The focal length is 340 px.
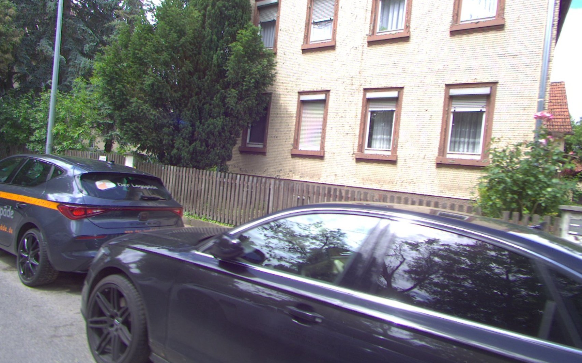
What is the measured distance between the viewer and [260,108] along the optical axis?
386 inches

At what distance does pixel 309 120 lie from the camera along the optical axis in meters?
9.79

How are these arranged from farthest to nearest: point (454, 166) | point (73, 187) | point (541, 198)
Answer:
point (454, 166)
point (541, 198)
point (73, 187)

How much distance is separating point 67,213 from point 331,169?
6.64m

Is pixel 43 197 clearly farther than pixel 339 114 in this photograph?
No

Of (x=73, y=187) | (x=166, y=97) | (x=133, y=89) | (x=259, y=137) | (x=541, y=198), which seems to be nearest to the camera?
(x=73, y=187)

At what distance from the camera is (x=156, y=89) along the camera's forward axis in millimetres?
8127

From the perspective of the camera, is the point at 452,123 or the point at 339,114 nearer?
the point at 452,123

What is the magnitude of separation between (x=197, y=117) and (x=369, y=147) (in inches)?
210

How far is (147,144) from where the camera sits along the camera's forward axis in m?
8.65

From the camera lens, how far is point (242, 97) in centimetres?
944

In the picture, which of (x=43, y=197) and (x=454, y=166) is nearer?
(x=43, y=197)

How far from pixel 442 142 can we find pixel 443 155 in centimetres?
29

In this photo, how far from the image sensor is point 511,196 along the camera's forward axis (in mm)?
5085

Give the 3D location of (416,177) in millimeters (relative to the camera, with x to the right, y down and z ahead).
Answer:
(3057, -95, 8059)

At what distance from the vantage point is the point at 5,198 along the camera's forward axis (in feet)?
14.0

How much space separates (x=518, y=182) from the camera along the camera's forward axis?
5.30 m

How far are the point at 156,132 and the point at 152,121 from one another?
0.90 feet

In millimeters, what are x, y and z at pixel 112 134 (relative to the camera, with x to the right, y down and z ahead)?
(-7239, -1824, 13890)

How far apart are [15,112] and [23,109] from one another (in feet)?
0.85

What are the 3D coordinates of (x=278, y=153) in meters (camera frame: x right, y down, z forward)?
(-0.38, -0.81, 10.28)

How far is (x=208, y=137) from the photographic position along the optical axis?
896 centimetres

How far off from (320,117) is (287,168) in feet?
5.73
